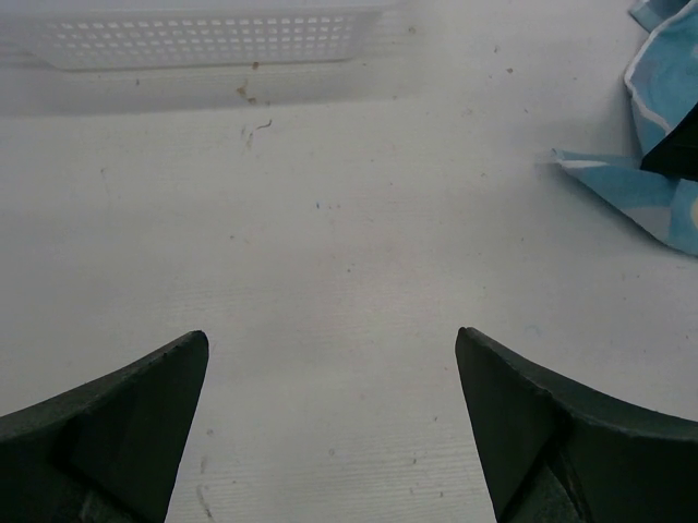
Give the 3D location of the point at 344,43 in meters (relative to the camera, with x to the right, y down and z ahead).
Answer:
(-0.011, -0.196, 0.373)

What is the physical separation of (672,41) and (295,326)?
0.507 m

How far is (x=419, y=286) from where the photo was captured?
0.364 m

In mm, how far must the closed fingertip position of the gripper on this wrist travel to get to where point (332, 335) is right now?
200

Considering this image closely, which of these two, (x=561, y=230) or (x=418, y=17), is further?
(x=418, y=17)

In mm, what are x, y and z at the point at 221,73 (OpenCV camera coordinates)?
(-125, -178, 392)

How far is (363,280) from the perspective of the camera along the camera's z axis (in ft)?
1.180

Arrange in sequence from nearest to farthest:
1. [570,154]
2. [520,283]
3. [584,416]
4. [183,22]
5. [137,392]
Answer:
[584,416]
[137,392]
[183,22]
[520,283]
[570,154]

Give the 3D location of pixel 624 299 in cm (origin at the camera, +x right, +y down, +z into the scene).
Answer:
(24.6, 3.1, 38.5)

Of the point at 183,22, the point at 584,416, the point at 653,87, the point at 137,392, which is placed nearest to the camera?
the point at 584,416

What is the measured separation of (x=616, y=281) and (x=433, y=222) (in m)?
0.179

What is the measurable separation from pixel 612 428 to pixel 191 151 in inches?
14.83

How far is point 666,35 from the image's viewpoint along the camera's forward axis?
46.0 cm

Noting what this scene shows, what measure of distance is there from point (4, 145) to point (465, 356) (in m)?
0.413

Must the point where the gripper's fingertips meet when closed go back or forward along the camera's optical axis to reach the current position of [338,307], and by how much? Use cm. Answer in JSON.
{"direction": "forward", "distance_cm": 20.3}

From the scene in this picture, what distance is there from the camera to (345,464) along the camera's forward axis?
0.323 metres

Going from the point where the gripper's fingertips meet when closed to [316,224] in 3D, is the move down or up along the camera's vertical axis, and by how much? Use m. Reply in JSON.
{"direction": "up", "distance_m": 0.059}

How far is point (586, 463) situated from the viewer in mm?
69

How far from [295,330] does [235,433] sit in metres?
0.088

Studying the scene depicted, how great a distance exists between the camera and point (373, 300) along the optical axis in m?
0.356

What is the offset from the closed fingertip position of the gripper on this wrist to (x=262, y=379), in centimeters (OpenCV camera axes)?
(-6.5, 6.5, 18.3)

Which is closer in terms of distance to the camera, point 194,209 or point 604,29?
point 194,209

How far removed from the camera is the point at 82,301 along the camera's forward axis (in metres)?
0.329

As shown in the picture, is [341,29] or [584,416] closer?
[584,416]

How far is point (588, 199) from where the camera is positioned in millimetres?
406

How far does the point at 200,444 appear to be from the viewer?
0.314 meters

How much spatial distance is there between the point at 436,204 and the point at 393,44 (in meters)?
0.175
